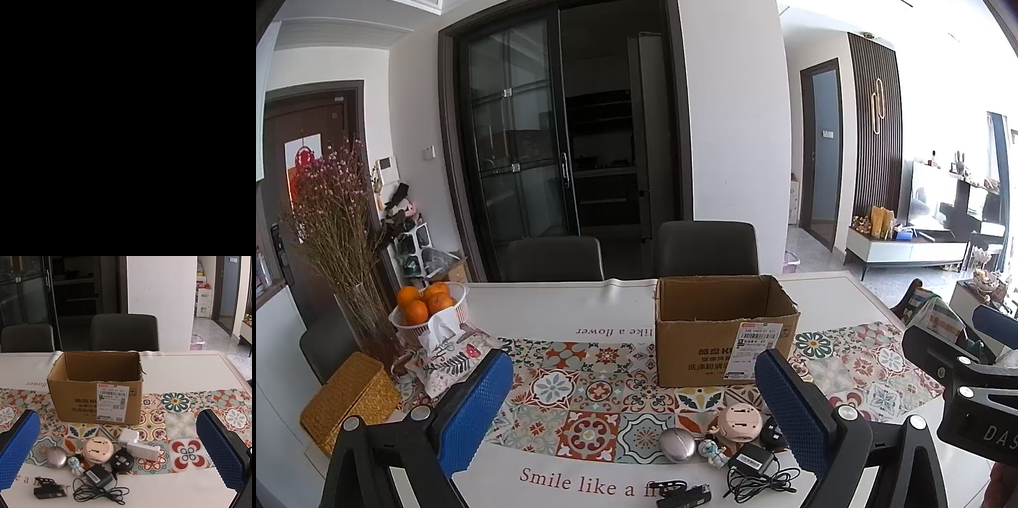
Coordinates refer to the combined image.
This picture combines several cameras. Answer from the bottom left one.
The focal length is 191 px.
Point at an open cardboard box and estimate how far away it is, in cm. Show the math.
Pixel: (95, 388)
Opposite edges: (48, 387), (142, 388)
Apparent size = √((142 − 48)² + (388 − 387)²) = 94 px
Physical size ≈ 23.1 cm
Depth = focal length × physical size ÷ apparent size = 191 × 23.1 ÷ 94 = 46.9 cm
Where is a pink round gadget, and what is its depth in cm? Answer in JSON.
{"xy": [98, 450], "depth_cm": 39.9}
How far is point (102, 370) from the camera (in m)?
0.597
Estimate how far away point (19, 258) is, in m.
1.525
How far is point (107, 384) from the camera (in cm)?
43.6
